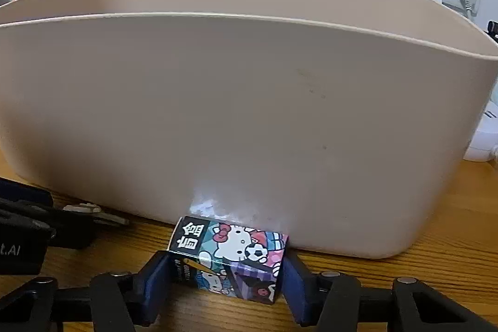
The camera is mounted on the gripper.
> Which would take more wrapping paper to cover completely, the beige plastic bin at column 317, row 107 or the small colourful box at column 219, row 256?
the beige plastic bin
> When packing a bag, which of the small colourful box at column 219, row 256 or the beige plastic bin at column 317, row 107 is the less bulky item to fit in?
the small colourful box
